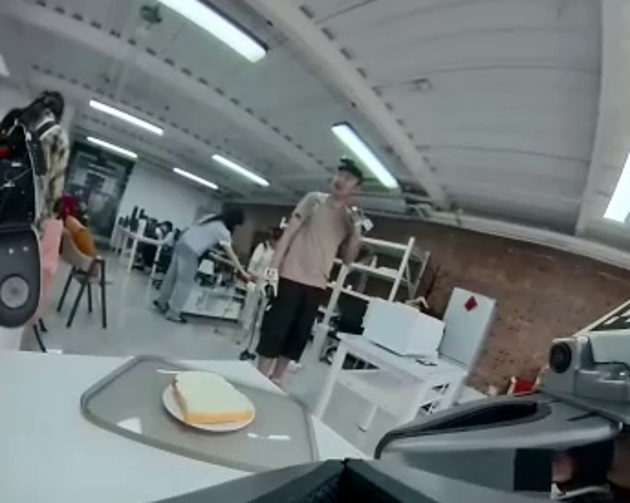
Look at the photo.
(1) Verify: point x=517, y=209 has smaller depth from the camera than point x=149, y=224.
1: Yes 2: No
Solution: 1
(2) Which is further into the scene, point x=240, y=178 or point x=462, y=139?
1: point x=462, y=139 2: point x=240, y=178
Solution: 2
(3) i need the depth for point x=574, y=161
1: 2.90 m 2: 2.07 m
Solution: 2
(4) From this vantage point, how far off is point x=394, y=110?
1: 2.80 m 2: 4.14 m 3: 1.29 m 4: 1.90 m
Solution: 1
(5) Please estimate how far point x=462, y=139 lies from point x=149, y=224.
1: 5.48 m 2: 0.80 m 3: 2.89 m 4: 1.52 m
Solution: 1
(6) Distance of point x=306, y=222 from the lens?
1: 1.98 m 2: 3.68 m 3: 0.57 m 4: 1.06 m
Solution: 1
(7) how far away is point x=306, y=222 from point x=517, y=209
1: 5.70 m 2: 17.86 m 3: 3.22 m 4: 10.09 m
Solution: 3
